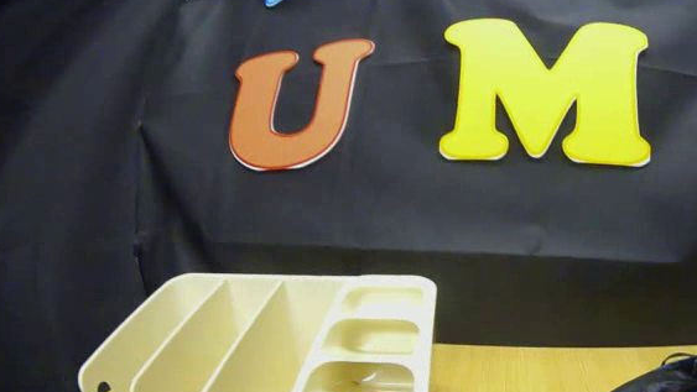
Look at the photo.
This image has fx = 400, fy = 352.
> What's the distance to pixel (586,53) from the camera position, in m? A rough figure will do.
Around 0.52 m.
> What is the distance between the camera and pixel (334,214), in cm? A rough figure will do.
I'd estimate 70 cm.
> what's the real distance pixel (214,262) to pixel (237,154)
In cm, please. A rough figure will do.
Straight line: 25 cm.
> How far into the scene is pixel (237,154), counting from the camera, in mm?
Approximately 785 mm.
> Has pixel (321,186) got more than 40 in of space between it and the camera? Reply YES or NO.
NO
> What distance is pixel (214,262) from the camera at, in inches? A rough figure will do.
Roughly 31 in.
